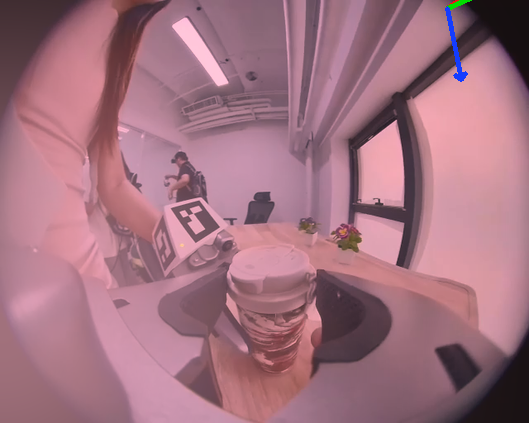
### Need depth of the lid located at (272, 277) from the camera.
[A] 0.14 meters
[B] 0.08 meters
[B] 0.08 meters

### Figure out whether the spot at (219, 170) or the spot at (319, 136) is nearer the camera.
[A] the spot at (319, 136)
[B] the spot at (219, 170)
[A] the spot at (319, 136)

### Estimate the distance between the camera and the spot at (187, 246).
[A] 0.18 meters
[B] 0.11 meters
[B] 0.11 meters

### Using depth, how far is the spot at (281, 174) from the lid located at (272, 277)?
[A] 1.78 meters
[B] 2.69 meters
[B] 2.69 meters

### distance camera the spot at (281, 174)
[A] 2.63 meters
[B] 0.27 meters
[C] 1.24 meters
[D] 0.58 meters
[A] 2.63 meters

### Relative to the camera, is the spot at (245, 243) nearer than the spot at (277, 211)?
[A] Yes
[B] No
[A] Yes

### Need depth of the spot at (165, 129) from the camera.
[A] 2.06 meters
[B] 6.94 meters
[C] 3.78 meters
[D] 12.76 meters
[A] 2.06 meters

